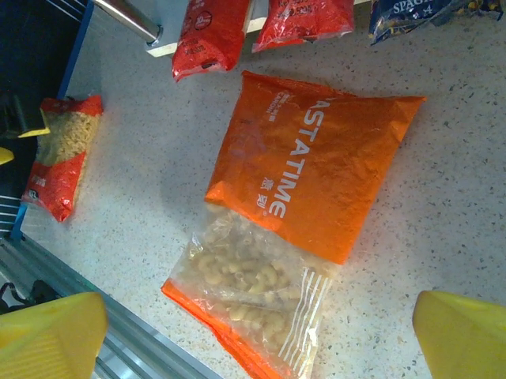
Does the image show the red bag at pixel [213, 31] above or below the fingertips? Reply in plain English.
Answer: The red bag at pixel [213, 31] appears above the fingertips in the image.
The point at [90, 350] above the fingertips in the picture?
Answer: No.
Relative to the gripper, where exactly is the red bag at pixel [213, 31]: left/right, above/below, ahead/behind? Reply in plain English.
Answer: About 4.1 cm to the left, 8.0 cm up and 25.9 cm forward.
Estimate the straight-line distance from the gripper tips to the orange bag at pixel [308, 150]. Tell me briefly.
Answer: Close to 18.6 cm.
